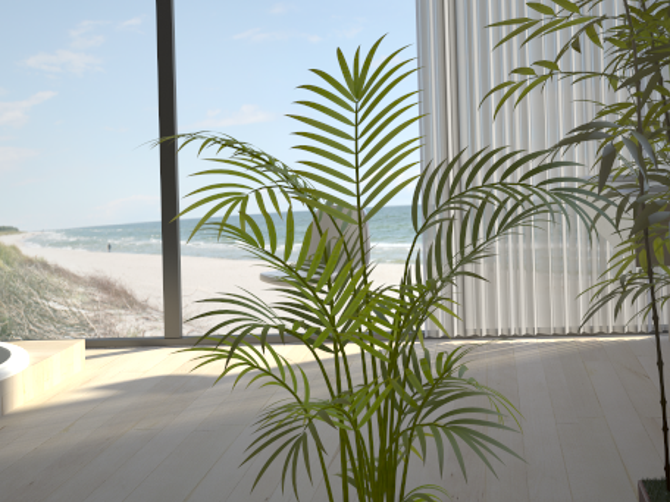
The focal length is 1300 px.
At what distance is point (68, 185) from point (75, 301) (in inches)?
55.8

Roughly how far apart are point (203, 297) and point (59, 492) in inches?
505

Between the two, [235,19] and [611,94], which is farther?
[235,19]

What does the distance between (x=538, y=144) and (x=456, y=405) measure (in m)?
1.74

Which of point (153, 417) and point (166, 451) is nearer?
point (166, 451)

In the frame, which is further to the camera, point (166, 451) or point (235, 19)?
point (235, 19)

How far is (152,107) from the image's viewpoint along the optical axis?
16355 mm

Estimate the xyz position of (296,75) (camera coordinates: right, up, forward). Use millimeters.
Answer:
(-497, 2230, 16483)

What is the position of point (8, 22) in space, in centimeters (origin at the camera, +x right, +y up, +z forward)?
(-391, 275, 1578)

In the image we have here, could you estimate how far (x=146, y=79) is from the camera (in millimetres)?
16319

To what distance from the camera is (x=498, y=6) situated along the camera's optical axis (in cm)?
598

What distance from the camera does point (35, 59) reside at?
15.9m

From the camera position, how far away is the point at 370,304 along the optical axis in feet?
7.72

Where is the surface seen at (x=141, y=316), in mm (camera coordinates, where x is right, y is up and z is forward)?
(-2373, -784, 16546)

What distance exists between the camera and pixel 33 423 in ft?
15.8

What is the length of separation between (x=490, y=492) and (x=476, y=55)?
114 inches

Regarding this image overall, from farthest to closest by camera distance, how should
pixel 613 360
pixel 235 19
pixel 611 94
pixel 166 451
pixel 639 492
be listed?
pixel 235 19, pixel 611 94, pixel 613 360, pixel 166 451, pixel 639 492

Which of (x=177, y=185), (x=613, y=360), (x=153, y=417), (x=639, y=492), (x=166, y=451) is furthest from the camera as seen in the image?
(x=177, y=185)

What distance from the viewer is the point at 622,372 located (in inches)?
207

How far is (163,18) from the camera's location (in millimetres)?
6307

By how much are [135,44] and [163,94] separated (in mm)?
10212

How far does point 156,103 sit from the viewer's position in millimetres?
16372

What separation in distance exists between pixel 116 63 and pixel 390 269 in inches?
168
